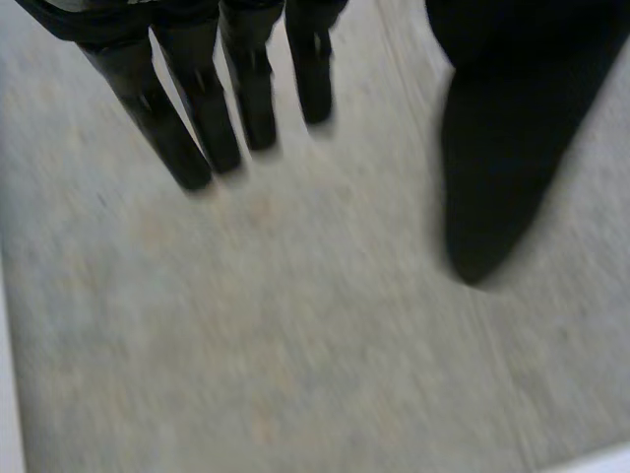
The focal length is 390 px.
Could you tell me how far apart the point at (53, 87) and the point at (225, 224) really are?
30.1 centimeters.
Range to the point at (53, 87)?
51.5 centimeters.
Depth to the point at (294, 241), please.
50.3 centimeters.
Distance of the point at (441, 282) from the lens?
50.9 centimeters.
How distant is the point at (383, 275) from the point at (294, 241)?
12.3 centimeters.
